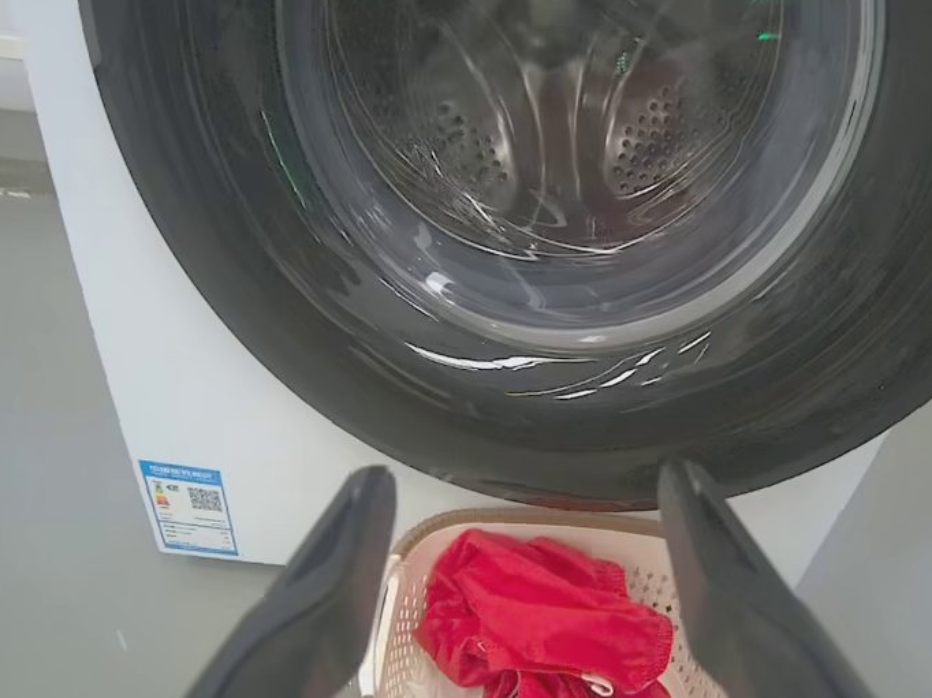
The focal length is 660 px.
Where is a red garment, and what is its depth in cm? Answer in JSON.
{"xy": [535, 623], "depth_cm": 43.7}
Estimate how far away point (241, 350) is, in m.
0.47
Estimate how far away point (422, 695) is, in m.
0.50
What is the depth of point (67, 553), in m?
0.60
